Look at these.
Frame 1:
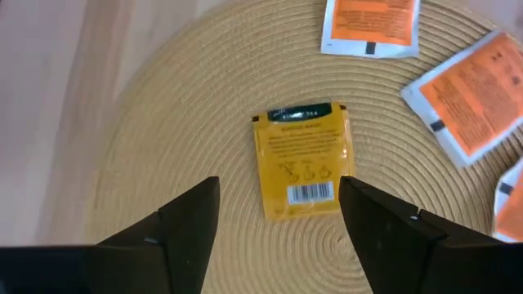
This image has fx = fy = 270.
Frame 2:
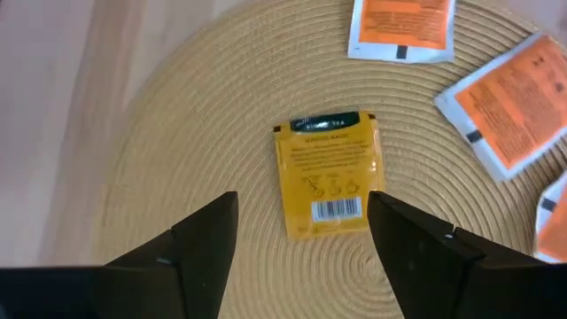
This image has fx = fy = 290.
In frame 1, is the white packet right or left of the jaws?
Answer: right
